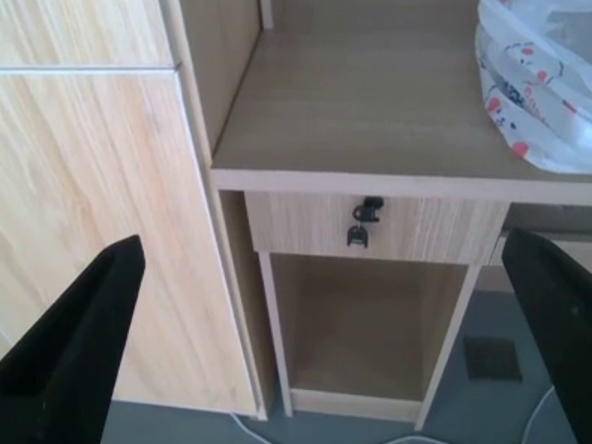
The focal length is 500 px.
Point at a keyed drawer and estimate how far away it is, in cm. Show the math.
Pixel: (427, 230)
Edges: (251, 220), (498, 233)
Size in the image = sqrt((498 - 251)**2 + (233 - 220)**2) = 247 px
Physical size ~ 27.9 cm
Distance from the camera = focal length * physical size / size in the image = 500 * 27.9 / 247 = 56.5 cm
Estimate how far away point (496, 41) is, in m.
0.514
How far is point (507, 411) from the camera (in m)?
1.016
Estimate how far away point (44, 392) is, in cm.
8.7
